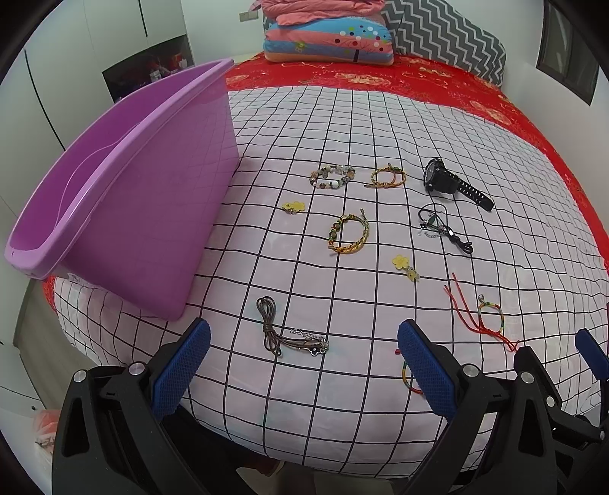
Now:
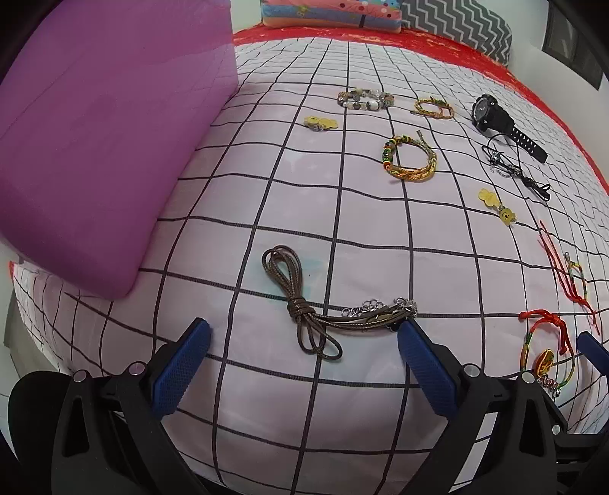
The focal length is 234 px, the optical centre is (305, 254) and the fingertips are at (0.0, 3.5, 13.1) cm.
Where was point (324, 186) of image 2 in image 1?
[288, 260]
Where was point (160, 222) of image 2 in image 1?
[196, 277]
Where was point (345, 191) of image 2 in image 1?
[300, 264]
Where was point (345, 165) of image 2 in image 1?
[302, 244]
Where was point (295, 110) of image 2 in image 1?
[278, 193]
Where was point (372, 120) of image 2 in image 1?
[330, 200]
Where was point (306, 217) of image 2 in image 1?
[276, 280]
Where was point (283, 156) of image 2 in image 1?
[266, 237]
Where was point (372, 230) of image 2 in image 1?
[312, 287]
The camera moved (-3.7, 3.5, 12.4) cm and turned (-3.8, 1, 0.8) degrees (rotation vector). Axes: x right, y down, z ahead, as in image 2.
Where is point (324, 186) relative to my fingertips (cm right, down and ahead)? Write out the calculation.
In image 1: (288, 260)
Lens distortion: small
With the camera's turn undone = (288, 260) rotated by (3.8, -1, -0.8) degrees = (284, 245)
Shift in y = 245 − 186 = 59 px
Pixels from centre = 245 − 254 = -9 px
Depth = (focal length × move down − pixels from centre × move ahead) / shift = (234 × 3.5 − (-9) × 12.4) / 59 = (819 − (-111.6)) / 59 = 930.6 / 59 = 15.8 cm
Right of the camera ≈ 1.3 cm
Down from the camera ≈ -4.8 cm
From the fingertips = (right, down, depth) − fingertips = (1.3, -4.8, 15.8) − (0.0, 3.5, 13.1) = (1.3, -8.3, 2.7) cm
Between the fingers? no
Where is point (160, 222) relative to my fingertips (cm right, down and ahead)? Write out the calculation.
In image 1: (196, 277)
Lens distortion: too large to triangulate
Estimated depth ≈ 14.0 cm
Right of the camera ≈ -10.1 cm
Down from the camera ≈ -2.2 cm
From the fingertips = (right, down, depth) − fingertips = (-10.1, -2.2, 14.0) − (0.0, 3.5, 13.1) = (-10.1, -5.7, 0.9) cm
Between the fingers? no
